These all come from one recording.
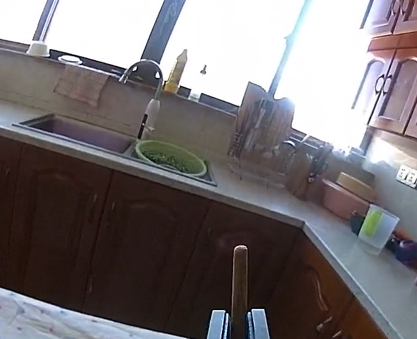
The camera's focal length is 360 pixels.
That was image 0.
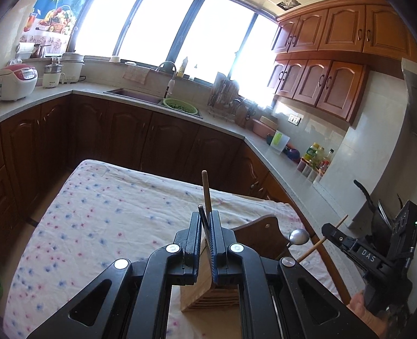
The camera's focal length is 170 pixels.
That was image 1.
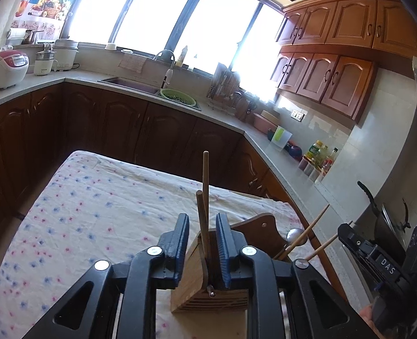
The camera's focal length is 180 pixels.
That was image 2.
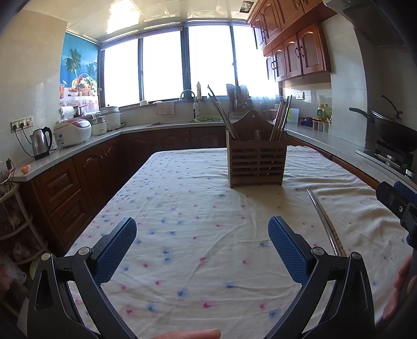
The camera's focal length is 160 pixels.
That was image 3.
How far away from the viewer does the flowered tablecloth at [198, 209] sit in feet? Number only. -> 1.0
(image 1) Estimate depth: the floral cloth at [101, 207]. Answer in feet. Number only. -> 1.0
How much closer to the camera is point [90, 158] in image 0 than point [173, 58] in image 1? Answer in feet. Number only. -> 1.0
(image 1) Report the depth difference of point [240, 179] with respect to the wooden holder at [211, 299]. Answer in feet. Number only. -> 3.4
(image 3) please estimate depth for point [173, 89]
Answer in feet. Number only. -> 6.5
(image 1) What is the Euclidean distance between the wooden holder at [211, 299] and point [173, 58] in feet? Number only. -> 6.4
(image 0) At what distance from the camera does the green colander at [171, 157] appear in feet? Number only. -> 4.7
